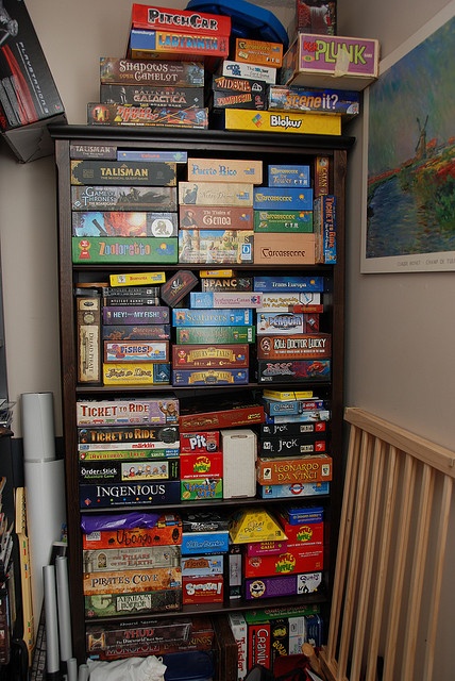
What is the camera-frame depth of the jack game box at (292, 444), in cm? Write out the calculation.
Edge pixels: (258, 449), (326, 444)
True span across the view ≈ 25.3 cm
Span in the image = √((326 - 258)² + (449 - 444)²) = 68 px
Focal length ≈ 570 px
Depth = focal length · true span / span in the image = 570 · 25.3 / 68 = 212.1 cm
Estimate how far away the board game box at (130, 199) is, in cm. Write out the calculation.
Edge pixels: (71, 198), (177, 200)
True span across the view ≈ 36.4 cm
Span in the image = √((177 - 71)² + (200 - 198)²) = 106 px
Depth = focal length · true span / span in the image = 570 · 36.4 / 106 = 195.7 cm
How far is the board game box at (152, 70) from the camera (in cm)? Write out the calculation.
Edge pixels: (99, 70), (204, 76)
True span across the view ≈ 35.2 cm
Span in the image = √((204 - 99)² + (76 - 70)²) = 105 px
Depth = focal length · true span / span in the image = 570 · 35.2 / 105 = 191.1 cm
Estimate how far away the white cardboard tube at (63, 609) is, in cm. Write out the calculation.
Edge pixels: (60, 555), (66, 663)
True span across the view ≈ 37.3 cm
Span in the image = √((66 - 60)² + (663 - 555)²) = 108 px
Depth = focal length · true span / span in the image = 570 · 37.3 / 108 = 196.9 cm
